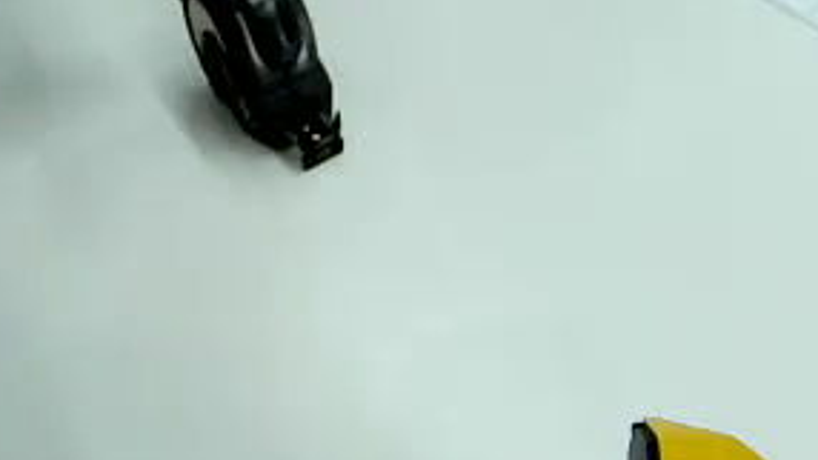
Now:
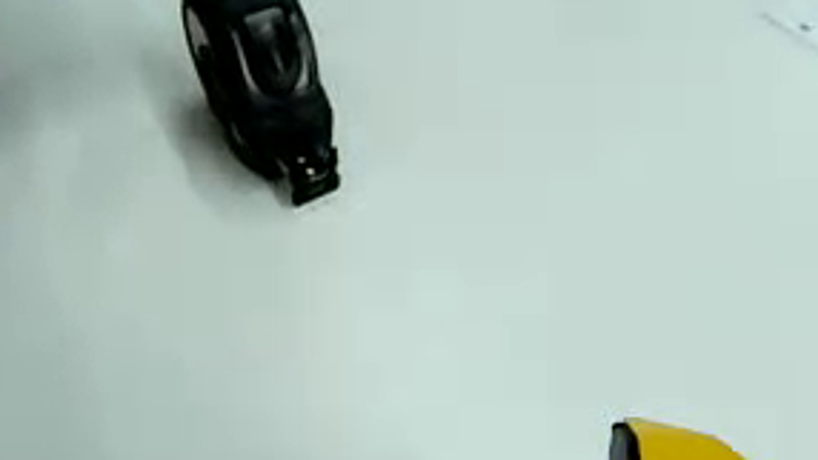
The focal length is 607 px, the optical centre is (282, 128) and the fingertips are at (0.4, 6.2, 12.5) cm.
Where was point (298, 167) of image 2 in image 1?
[305, 134]
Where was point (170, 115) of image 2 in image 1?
[176, 100]
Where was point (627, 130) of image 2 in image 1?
[604, 83]
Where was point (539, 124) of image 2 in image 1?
[520, 84]
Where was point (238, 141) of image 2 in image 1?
[246, 116]
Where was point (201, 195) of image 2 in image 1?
[210, 170]
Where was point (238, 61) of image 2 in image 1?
[244, 40]
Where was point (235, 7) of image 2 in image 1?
out of view
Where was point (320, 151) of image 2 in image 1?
[324, 118]
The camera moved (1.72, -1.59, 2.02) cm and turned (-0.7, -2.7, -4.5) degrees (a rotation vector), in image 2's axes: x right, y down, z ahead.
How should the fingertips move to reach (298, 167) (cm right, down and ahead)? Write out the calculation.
Match in image 1: (305, 134)
Lens distortion: small
Without the rotation = (305, 134) rotated by (0.7, 2.7, 4.5) degrees = (333, 130)
Disparity in y = 130 - 167 = -37 px
Pixels from centre = 130 - 128 = 2 px
Depth = (focal length * move down - pixels from centre * move ahead) / disparity = (607 * (-1.59) - 2 * 2.02) / (-37) = (-965.13 - 4.04) / (-37) = -969.17 / (-37) = 26.2 cm
Right of the camera = (x - centre x) * depth / focal length = (298 - 282) * 26.2 / 607 = 0.7 cm
Down from the camera = (y - centre y) * depth / focal length = (167 - 128) * 26.2 / 607 = 1.7 cm
Offset = (right, down, depth) - fingertips = (0.7, 1.7, 26.2) - (0.4, 6.2, 12.5) = (0.3, -4.5, 13.7) cm
Between the fingers? no
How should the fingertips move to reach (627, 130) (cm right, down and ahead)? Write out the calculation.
Match in image 1: (604, 83)
Lens distortion: too large to triangulate
Depth ≈ 28.0 cm
Right of the camera ≈ 18.0 cm
Down from the camera ≈ 0.1 cm
Offset = (right, down, depth) - fingertips = (18.0, 0.1, 28.0) - (0.4, 6.2, 12.5) = (17.6, -6.1, 15.5) cm
Between the fingers? no
